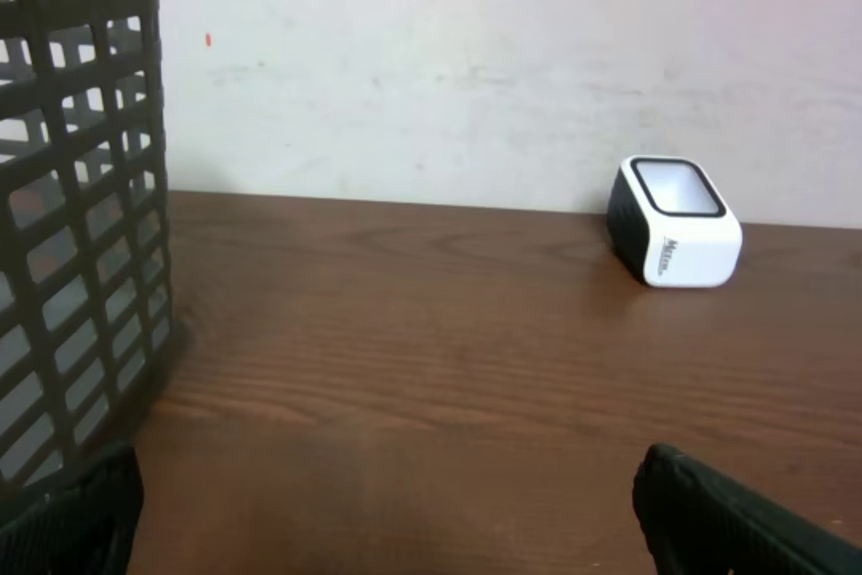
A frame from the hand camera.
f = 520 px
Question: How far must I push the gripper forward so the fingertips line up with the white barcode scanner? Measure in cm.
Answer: About 34.7 centimetres along the axis.

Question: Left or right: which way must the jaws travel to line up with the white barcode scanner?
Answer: Right.

